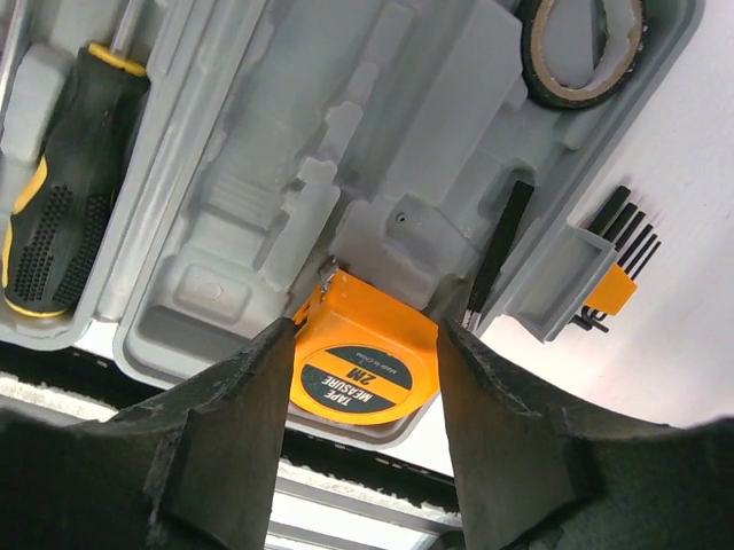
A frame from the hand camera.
[request] Measure the straight-line distance from the point at <526, 321> to the tape measure at <357, 374>. Give it in centimetres. A rough figure will do. Return JSON.
[reply] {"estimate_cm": 7}
[request] Measure the straight-line distance from the point at <198, 91> to the point at <423, 516>. Give it in centimetres. A rough figure will do. Return JSON.
[reply] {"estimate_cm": 24}
[request] Measure the straight-line distance from the point at <129, 166> to the point at <70, 260>. Give it in centimetres. A rough figure will do. Return JSON.
[reply] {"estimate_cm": 3}
[request] Measure the straight-line distance from the point at <716, 174> to the point at <408, 202>. Give it in centimetres. A rough figure will do. Return JSON.
[reply] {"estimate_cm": 14}
[request] Quick one: depth of the tape measure at <357, 374>? Give it in centimetres. A rough figure will do. Return JSON.
[reply] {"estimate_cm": 16}
[request] Depth of the point at <716, 174> from the viewer? Give it in centimetres. A rough figure will do. Return JSON.
[reply] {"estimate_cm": 19}
[request] which is nearer, the point at <129, 166> or the point at <408, 202>
Return JSON.
[reply] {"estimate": "point at <129, 166>"}
